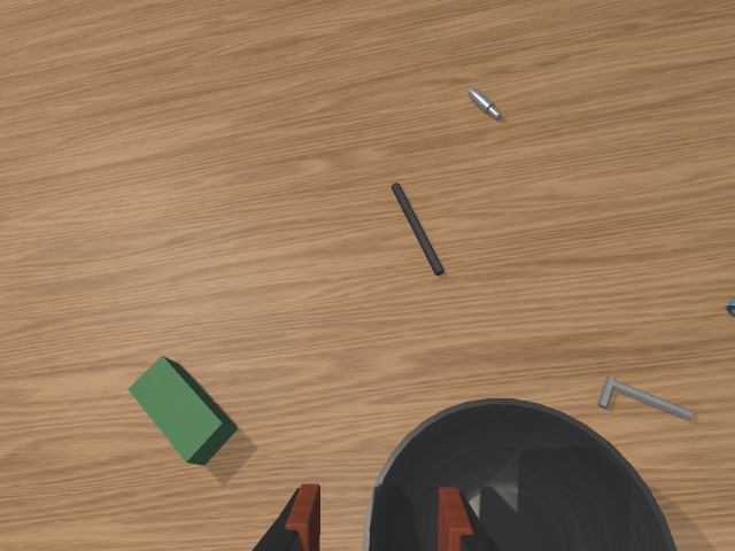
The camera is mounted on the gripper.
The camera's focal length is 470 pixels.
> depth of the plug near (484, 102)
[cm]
36.5 cm
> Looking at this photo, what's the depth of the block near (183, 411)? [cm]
28.5 cm
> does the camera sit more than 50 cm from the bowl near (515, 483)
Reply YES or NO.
NO
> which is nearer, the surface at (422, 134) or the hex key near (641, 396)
the hex key near (641, 396)
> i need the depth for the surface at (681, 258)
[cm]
29.0 cm
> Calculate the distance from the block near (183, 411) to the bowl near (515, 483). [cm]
19.6 cm
